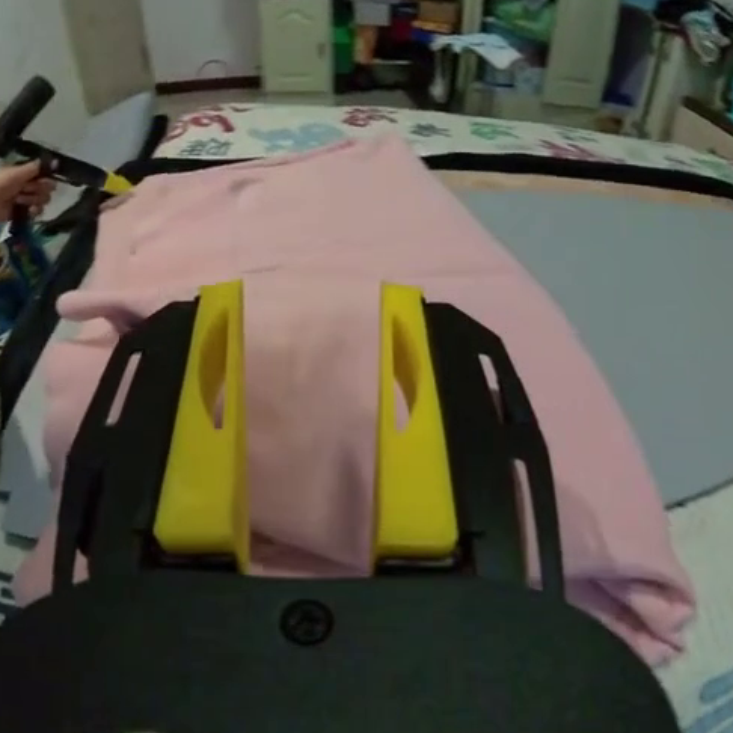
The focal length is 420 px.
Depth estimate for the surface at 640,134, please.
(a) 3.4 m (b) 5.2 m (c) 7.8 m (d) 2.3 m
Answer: (d)
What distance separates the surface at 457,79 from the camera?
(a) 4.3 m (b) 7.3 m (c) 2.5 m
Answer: (c)
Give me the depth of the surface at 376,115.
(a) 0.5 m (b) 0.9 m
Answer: (b)
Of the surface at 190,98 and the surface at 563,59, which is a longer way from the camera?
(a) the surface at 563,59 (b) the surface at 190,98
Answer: (b)
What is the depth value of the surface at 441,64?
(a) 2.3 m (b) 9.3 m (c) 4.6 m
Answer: (a)
